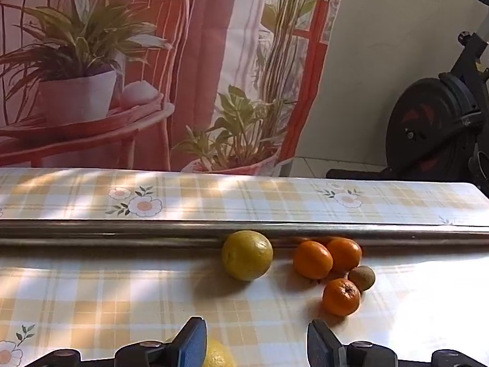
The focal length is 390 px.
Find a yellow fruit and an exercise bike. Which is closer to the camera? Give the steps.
Yellow fruit: at (246, 251), depth ≈ 35.3 cm
Exercise bike: at (441, 129), depth ≈ 119.9 cm
Compare the depths: 35.3 < 119.9
Closer: yellow fruit
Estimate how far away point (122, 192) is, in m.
0.449
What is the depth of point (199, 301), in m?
0.345
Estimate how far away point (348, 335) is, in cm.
34.5
